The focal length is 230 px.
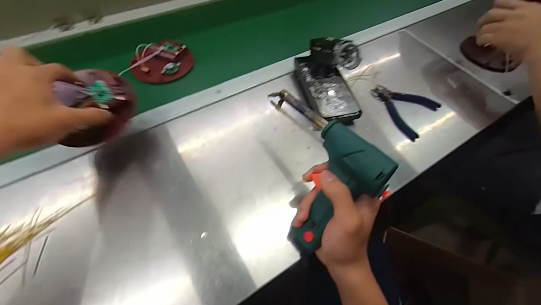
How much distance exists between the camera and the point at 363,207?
25.6 centimetres

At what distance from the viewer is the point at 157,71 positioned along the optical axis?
0.462 metres

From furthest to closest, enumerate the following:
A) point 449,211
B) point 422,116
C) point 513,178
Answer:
point 449,211, point 513,178, point 422,116

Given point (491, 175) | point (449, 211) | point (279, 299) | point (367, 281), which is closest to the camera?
point (367, 281)

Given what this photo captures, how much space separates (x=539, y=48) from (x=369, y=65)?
1.112 feet

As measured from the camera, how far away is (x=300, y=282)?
439 mm

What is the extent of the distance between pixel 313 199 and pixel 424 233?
44.48 inches

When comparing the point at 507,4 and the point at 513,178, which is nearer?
the point at 507,4

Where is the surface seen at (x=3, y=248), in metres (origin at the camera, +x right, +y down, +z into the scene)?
(-0.329, 0.118, 0.288)

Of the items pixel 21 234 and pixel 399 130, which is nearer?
pixel 21 234

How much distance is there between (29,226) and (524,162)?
107.3 centimetres

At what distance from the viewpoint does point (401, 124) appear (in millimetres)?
427

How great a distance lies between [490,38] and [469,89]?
11.3 centimetres

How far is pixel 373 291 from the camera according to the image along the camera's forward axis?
0.263m

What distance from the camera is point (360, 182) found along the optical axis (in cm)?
24.4

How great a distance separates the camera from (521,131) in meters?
0.661

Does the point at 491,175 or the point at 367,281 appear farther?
the point at 491,175

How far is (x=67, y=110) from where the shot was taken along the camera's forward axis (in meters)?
0.259

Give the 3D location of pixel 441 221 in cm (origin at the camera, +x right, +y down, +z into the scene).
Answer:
(74.9, 30.2, 102.7)

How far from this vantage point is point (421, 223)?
1125mm

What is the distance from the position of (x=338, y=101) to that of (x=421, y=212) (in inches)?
38.52

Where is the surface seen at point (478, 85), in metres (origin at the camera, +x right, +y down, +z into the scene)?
(0.435, -0.140, 0.489)

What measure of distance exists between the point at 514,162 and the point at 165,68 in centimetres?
96.2
